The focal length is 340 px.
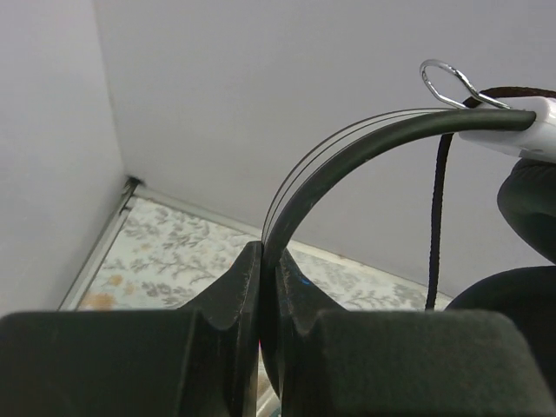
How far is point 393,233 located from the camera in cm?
58.7

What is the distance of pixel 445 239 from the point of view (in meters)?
0.57

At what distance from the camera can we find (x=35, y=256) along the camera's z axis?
0.41 meters

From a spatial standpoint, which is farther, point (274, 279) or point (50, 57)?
point (50, 57)

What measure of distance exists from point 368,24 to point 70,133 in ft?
1.15

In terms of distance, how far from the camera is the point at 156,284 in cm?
54.1

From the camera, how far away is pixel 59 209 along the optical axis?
43.0cm

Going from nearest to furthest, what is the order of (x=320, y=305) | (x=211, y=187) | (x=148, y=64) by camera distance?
(x=320, y=305) < (x=148, y=64) < (x=211, y=187)

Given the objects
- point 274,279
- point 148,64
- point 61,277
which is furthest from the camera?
point 61,277

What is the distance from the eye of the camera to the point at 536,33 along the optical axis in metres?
0.30

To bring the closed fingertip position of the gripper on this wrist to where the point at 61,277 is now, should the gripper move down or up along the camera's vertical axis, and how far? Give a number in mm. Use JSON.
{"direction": "down", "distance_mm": 78}

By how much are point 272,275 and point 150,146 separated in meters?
0.48

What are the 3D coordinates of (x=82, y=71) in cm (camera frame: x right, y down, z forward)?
(-21.5, -15.9, 38.2)

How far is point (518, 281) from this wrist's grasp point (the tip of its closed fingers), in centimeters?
12.9

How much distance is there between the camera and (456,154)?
1.390 feet

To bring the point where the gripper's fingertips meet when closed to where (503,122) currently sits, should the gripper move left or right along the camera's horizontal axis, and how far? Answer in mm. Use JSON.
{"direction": "right", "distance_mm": 79}

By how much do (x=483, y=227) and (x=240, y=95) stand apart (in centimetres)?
41.3

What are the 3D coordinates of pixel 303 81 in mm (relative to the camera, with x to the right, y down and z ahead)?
(37, -149, 389)

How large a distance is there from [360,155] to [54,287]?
513 mm

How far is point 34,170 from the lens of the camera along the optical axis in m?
0.35

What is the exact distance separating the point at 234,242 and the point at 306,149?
0.745ft

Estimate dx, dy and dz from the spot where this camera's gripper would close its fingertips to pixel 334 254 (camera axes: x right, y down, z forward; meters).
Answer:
(0.126, 0.065, 0.515)

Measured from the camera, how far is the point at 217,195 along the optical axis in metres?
0.61

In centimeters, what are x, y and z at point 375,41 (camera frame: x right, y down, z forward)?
(10.4, -16.9, 33.6)

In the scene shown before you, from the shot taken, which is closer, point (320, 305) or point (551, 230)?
point (320, 305)

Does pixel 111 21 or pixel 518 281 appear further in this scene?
pixel 111 21

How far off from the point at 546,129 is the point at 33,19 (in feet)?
1.22
